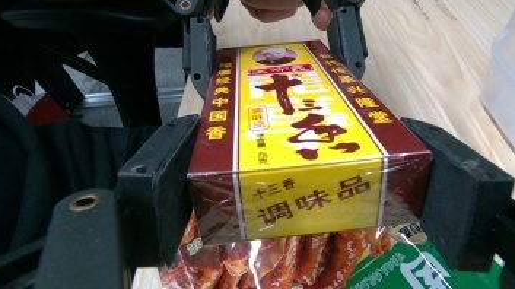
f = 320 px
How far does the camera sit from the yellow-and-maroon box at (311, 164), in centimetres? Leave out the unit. 7.2
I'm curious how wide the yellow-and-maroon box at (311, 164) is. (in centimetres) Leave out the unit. 5.4
